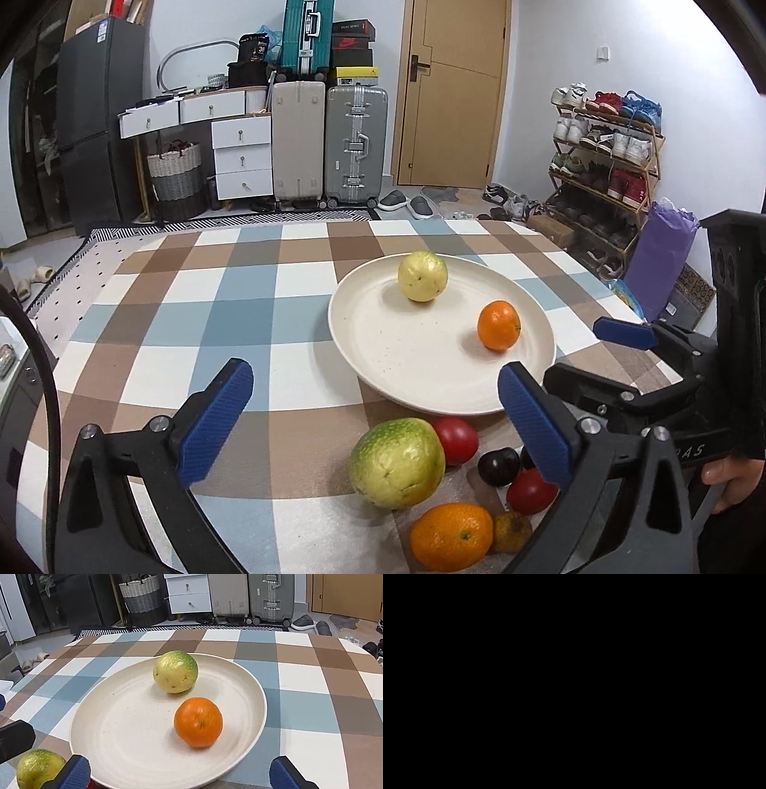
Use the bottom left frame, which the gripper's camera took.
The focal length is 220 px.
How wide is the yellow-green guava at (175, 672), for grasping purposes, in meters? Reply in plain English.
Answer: 0.055 metres, roughly.
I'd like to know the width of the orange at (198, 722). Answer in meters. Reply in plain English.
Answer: Somewhere near 0.047 metres.
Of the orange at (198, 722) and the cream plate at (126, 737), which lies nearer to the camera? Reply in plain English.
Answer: The orange is closest.
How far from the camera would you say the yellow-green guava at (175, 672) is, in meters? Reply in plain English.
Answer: That's 0.259 metres.
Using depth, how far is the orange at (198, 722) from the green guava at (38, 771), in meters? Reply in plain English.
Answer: I get 0.154 metres.
